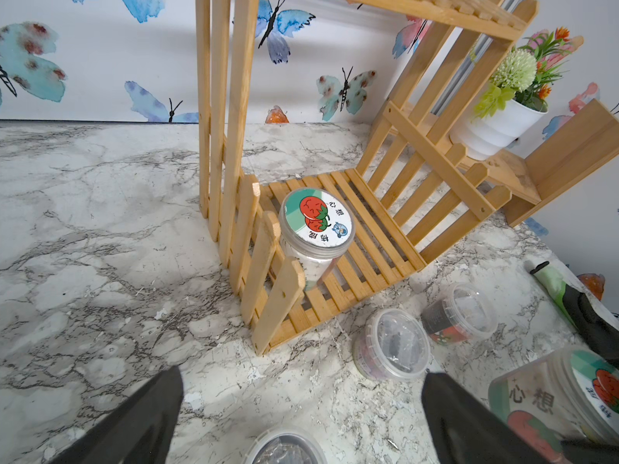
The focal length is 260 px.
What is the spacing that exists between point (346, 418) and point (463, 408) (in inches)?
9.62

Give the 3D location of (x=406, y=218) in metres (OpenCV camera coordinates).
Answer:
(0.156, -0.020, 0.426)

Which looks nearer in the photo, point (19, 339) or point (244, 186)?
point (244, 186)

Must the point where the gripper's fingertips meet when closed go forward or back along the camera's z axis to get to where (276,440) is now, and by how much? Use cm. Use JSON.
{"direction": "forward", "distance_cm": 10.3}

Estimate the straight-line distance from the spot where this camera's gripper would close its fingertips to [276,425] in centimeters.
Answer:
20.4

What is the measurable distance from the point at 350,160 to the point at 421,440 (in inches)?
17.32

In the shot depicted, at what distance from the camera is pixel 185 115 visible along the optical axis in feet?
1.514

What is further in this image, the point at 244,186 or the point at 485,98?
the point at 485,98

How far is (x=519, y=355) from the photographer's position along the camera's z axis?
15.72 inches

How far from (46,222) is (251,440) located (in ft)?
1.030

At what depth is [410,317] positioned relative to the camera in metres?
0.293

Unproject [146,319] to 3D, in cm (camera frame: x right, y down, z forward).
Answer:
(-17.0, 8.6, 26.5)

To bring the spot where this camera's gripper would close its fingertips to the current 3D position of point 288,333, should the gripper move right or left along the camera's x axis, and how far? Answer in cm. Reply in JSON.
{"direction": "left", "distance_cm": 2.1}

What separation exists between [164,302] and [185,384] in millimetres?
85

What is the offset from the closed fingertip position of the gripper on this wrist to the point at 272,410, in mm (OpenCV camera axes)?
(-34, 116, 163)

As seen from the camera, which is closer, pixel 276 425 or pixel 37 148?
pixel 276 425

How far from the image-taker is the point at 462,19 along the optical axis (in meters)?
0.211

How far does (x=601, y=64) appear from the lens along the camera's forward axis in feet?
1.765

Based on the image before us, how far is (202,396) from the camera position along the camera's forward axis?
24.4 centimetres

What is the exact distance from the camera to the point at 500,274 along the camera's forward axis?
49.3 cm

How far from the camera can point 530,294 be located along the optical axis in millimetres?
488

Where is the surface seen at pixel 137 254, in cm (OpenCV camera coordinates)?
(-20.2, 2.5, 29.8)

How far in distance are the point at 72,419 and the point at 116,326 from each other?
0.073 m

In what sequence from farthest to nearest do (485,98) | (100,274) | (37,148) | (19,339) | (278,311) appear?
(485,98) > (37,148) > (100,274) > (19,339) > (278,311)

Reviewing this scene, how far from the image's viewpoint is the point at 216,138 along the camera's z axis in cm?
23.1

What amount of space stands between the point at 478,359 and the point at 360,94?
0.533 meters

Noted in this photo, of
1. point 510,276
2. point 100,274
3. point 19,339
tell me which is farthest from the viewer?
point 510,276
